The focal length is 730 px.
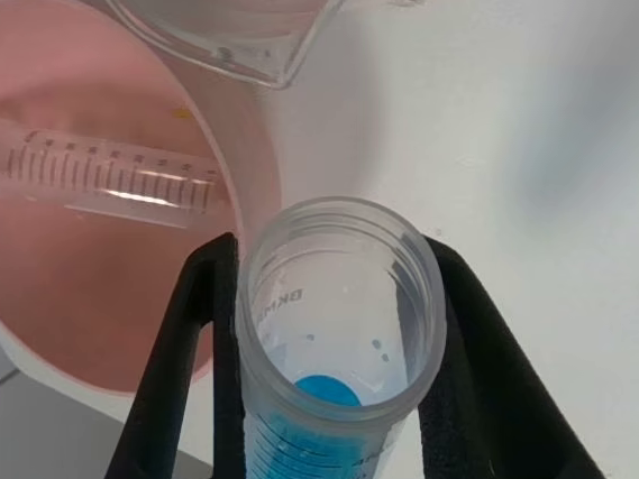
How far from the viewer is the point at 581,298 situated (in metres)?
0.266

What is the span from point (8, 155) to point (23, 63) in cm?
3.6

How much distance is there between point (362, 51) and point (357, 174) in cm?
4.7

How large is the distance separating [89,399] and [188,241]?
156mm

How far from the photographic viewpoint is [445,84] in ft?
0.847

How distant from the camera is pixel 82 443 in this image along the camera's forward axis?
555mm

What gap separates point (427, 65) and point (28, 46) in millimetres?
145

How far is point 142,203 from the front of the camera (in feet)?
0.901

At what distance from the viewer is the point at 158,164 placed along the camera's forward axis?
0.273 m

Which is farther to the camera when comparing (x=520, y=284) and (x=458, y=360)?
(x=520, y=284)

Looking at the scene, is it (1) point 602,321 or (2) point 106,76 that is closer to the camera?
(1) point 602,321

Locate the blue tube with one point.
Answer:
(328, 389)

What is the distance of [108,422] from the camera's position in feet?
1.920

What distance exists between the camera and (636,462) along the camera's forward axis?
0.281 meters

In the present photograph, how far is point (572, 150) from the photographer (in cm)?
24.8

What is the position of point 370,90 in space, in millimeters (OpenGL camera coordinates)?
(18, 54, -271)

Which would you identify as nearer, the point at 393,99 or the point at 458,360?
the point at 458,360

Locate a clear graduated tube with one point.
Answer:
[103, 180]

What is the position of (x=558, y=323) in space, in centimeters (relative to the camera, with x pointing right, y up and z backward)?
(8.8, -3.1, -27.3)
